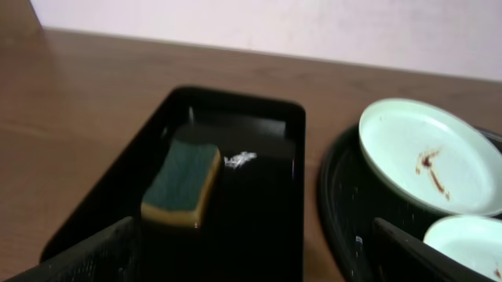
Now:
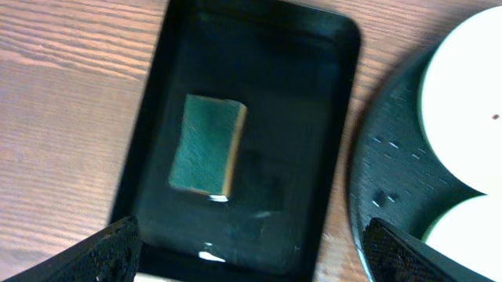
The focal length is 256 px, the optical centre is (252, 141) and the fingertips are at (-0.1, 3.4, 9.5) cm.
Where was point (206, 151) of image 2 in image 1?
[183, 179]
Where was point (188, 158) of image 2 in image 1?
[165, 183]
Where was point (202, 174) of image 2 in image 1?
[177, 193]
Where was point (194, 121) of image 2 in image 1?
[176, 157]
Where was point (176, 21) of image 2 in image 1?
[172, 105]
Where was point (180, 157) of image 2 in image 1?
[158, 182]
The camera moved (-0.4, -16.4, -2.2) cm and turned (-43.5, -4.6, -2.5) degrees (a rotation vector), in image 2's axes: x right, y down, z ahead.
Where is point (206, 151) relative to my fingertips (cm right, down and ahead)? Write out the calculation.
Match in image 1: (183, 179)
Lens distortion: small
Without the rotation = (183, 179) rotated by (43.5, 4.6, 2.5) degrees = (197, -41)
Parallax in y = -41 - 151 = -192 px
Pixels from centre = -41 - 141 = -182 px
Depth = (focal length * move down - pixels from centre * move ahead) / parallax = (256 * (-16.4) - (-182) * (-2.2)) / (-192) = (-4198.4 - 400.4) / (-192) = -4598.8 / (-192) = 24.0 cm
Right of the camera = (x - centre x) * depth / focal length = (206 - 252) * 24.0 / 256 = -4.3 cm
Down from the camera = (y - centre y) * depth / focal length = (151 - 141) * 24.0 / 256 = 0.9 cm
Offset = (right, down, depth) - fingertips = (-4.3, 0.9, 24.0) - (-0.1, 3.4, 9.5) = (-4.2, -2.5, 14.5) cm
If I closed now, would that point be between the fingertips? no
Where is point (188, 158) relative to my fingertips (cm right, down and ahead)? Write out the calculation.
Match in image 1: (165, 183)
Lens distortion: small
Without the rotation = (165, 183) rotated by (43.5, 4.6, 2.5) degrees = (177, -36)
Parallax in y = -36 - 158 = -194 px
Pixels from centre = -36 - 141 = -177 px
Depth = (focal length * move down - pixels from centre * move ahead) / parallax = (256 * (-16.4) - (-177) * (-2.2)) / (-194) = (-4198.4 - 389.4) / (-194) = -4587.8 / (-194) = 23.6 cm
Right of the camera = (x - centre x) * depth / focal length = (188 - 252) * 23.6 / 256 = -5.9 cm
Down from the camera = (y - centre y) * depth / focal length = (158 - 141) * 23.6 / 256 = 1.6 cm
Offset = (right, down, depth) - fingertips = (-5.9, 1.6, 23.6) - (-0.1, 3.4, 9.5) = (-5.8, -1.8, 14.1) cm
If I closed now, would that point be between the fingertips? no
